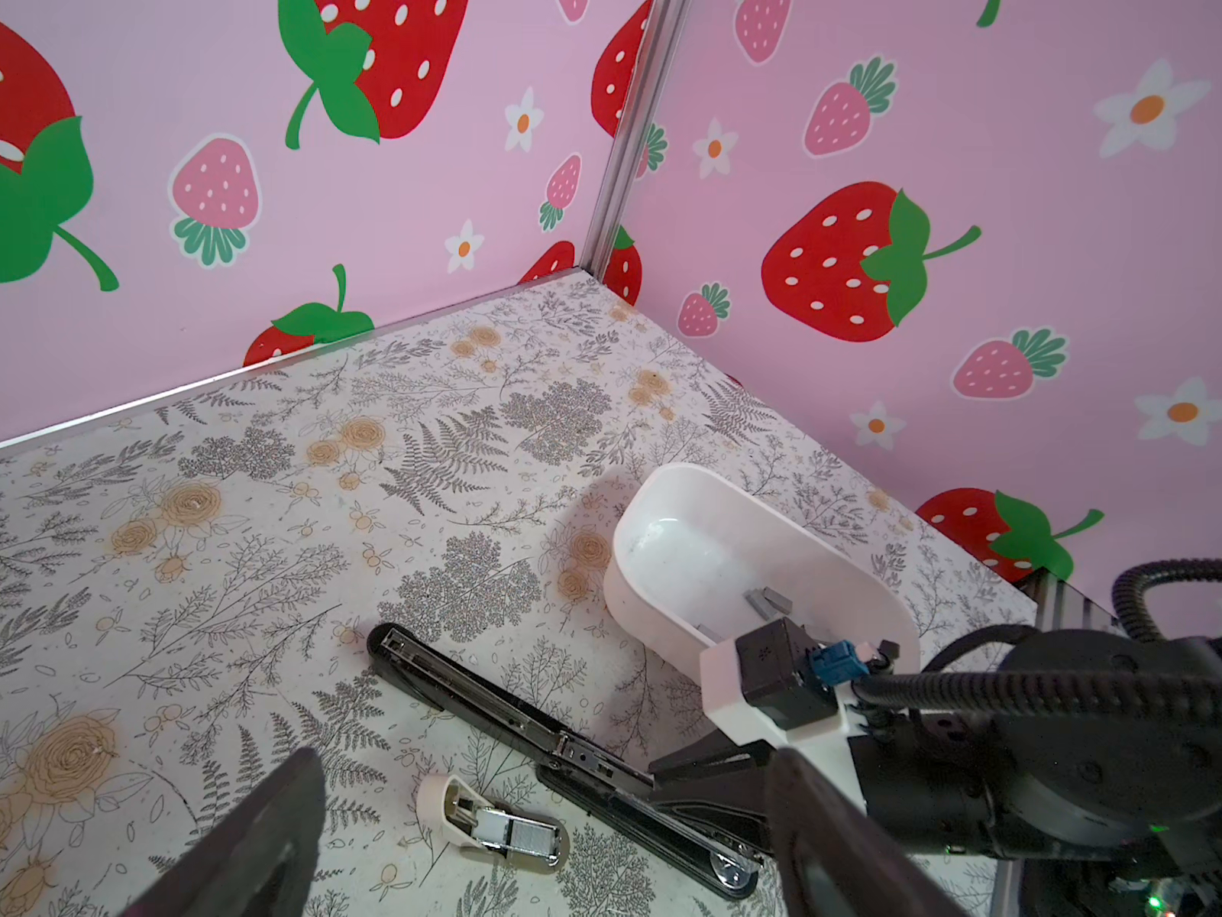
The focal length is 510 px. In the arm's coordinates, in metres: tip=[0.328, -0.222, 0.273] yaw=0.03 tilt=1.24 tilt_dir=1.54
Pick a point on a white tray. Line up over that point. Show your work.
White tray: pixel (638, 509)
Going straight down, the gripper lands: below the image
Offset right in the image ≈ 0.122 m
Offset up in the image ≈ 0.254 m
Image right, in the arm's axes = (cos(yaw), sin(yaw)) = (cos(0.03), sin(0.03)) = (1.000, 0.030)
Image up, in the arm's axes = (-sin(yaw), cos(yaw)) = (-0.030, 1.000)
Move = offset right * image right + offset up * image up = 0.122 * (1.000, 0.030) + 0.254 * (-0.030, 1.000) = (0.114, 0.258) m
Target = tip + move = (0.328, -0.222) + (0.114, 0.258) = (0.442, 0.036) m
Distance to move = sqrt(0.114^2 + 0.258^2) = 0.282 m
Lined up to begin with (within 0.02 m)? 0.282 >= 0.02, so no
